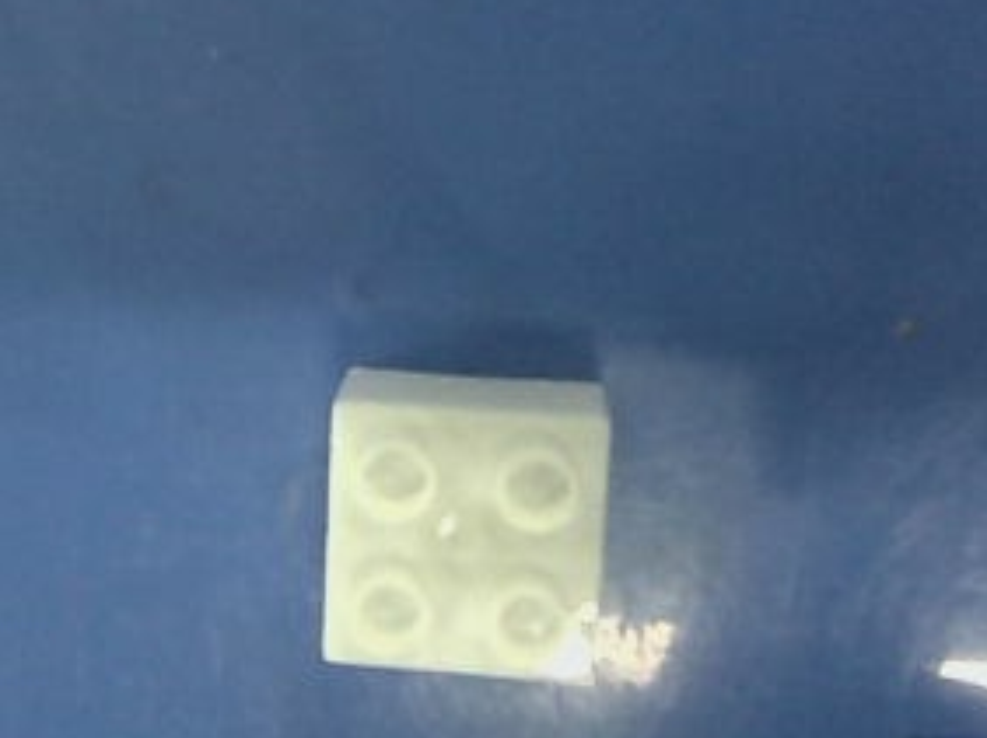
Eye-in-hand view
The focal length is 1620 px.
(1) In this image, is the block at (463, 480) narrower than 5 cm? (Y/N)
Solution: Y
